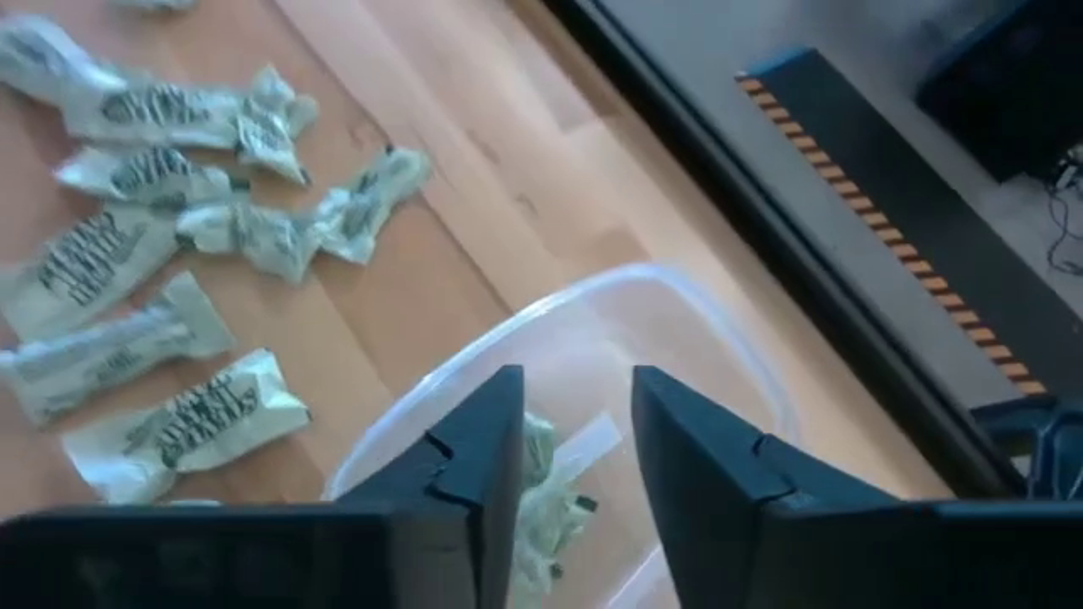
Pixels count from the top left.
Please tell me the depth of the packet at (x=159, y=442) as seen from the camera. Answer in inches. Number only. 6.2
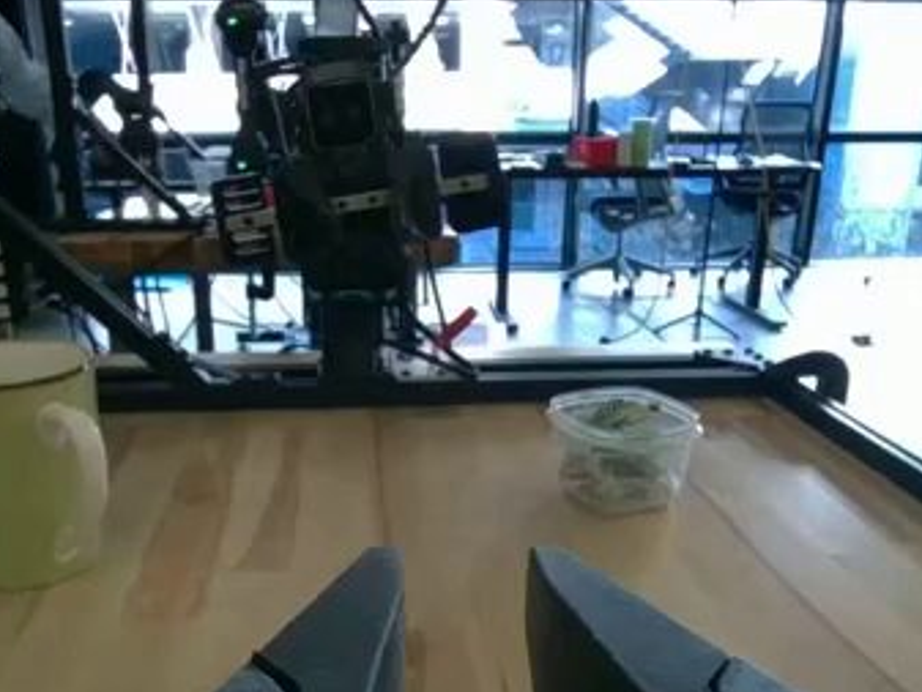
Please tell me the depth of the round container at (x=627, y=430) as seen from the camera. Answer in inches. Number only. 22.0
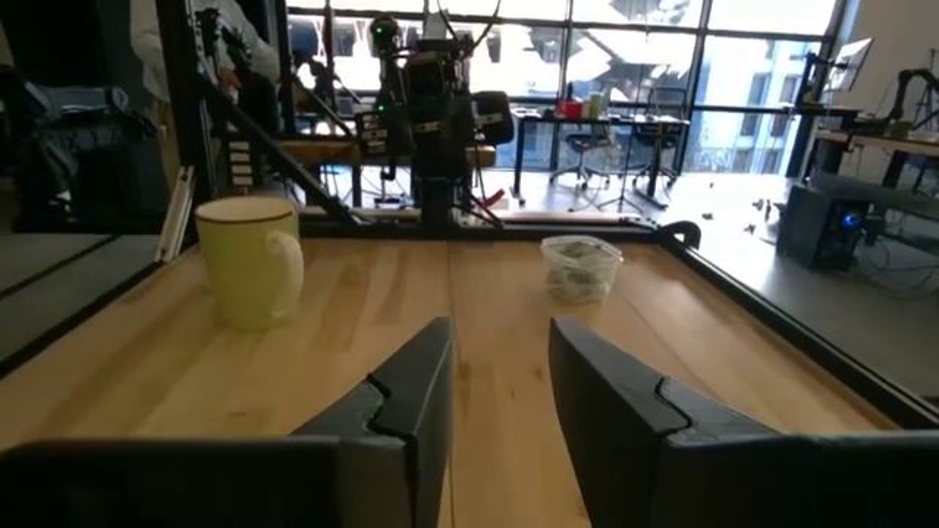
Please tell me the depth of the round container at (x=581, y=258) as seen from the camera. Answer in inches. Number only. 21.9
